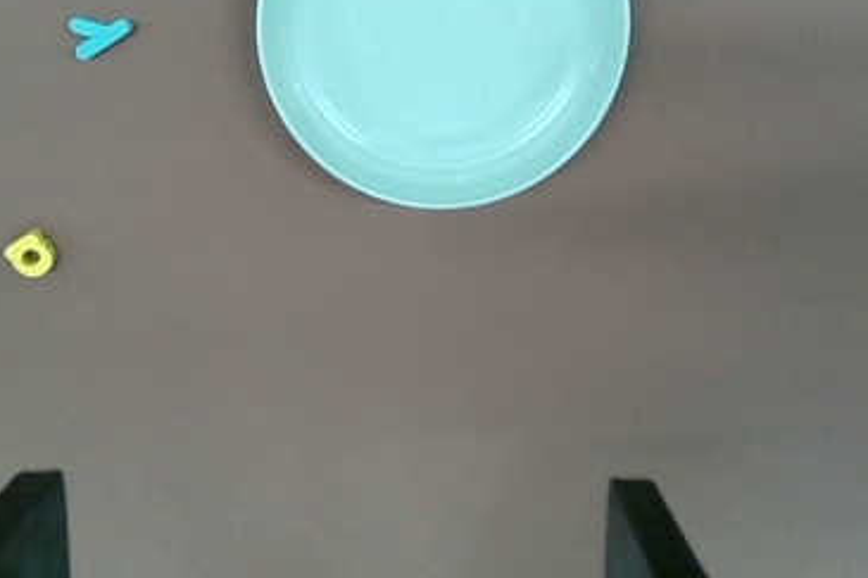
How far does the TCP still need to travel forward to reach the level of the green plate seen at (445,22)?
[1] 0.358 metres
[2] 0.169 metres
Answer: 1
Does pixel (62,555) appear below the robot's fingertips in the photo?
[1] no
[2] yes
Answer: 2
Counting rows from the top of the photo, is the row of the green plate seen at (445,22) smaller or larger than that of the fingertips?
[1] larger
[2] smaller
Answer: 2
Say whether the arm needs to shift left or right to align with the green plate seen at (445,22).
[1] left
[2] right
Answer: 2
